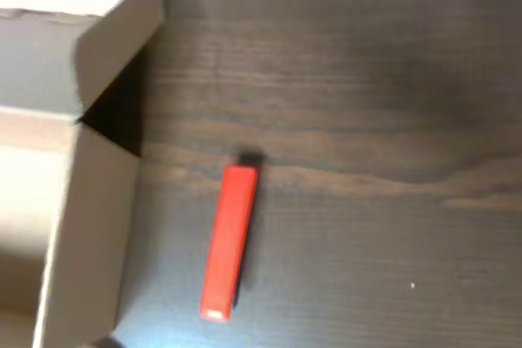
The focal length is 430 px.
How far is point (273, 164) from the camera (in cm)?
31.0
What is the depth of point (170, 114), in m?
0.32
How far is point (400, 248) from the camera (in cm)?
29.7
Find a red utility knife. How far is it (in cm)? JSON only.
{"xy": [240, 175], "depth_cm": 28.4}
